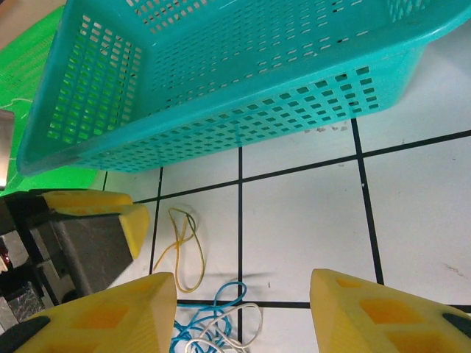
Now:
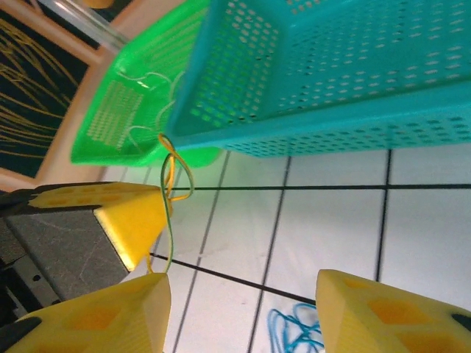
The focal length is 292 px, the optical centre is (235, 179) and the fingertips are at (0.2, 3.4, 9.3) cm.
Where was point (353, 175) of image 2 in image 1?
[215, 175]
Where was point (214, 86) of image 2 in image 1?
[73, 107]
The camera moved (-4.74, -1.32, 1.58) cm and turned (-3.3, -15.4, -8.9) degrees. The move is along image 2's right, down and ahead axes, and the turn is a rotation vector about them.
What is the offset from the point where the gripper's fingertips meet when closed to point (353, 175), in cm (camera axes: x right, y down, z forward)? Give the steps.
Match in image 1: (215, 175)
Lens distortion: small
Without the rotation = (215, 175) rotated by (3.3, 15.4, 8.9) degrees = (296, 161)
Shift in x = 296 - 353 = -57 px
Pixels from centre = 296 - 235 = 61 px
Depth = (focal length · move right - pixels from centre · move ahead) / shift = (292 · (-4.74) - 61 · 1.58) / (-57) = (-1384.08 - 96.38) / (-57) = -1480.46 / (-57) = 26.0 cm
Right of the camera = (x - centre x) · depth / focal length = (353 - 235) · 26.0 / 292 = 10.5 cm
Down from the camera = (y - centre y) · depth / focal length = (175 - 179) · 26.0 / 292 = -0.4 cm
Offset = (right, down, depth) - fingertips = (10.5, -0.4, 26.0) - (0.2, 3.4, 9.3) = (10.3, -3.8, 16.7) cm
Is that point where the fingertips would close? no
